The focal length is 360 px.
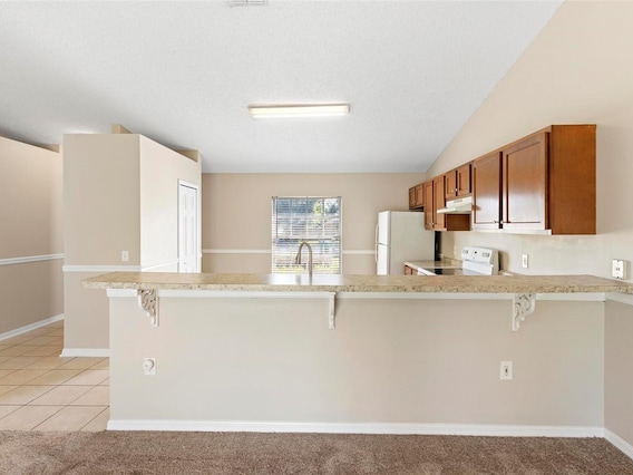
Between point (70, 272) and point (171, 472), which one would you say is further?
point (70, 272)

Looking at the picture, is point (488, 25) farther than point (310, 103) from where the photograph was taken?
No

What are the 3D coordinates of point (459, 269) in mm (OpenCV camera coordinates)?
(1711, 380, 4289)

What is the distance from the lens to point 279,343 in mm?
2407

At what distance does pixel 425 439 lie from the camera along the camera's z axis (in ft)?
7.58

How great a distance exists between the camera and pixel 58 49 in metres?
3.09

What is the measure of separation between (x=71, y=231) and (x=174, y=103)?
1762mm

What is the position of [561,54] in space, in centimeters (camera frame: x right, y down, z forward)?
(179, -134, 262)

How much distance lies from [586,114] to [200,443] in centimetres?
330

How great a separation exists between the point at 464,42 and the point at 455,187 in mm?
1400

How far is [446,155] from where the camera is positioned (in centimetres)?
503

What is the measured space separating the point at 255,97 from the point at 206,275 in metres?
2.22

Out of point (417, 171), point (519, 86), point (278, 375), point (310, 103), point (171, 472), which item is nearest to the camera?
point (171, 472)

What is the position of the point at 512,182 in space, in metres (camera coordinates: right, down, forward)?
(1.48, -0.42, 2.71)

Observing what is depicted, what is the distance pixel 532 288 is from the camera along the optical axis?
2065 millimetres

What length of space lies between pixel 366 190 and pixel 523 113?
10.5 ft

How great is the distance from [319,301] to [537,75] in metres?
2.54

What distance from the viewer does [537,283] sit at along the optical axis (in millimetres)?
2119

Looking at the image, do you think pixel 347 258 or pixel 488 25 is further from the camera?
pixel 347 258

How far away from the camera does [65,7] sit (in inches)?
107

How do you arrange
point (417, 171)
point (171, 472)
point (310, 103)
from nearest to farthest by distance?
1. point (171, 472)
2. point (310, 103)
3. point (417, 171)

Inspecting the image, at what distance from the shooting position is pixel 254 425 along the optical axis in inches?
94.9

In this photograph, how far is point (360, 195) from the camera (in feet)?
20.2
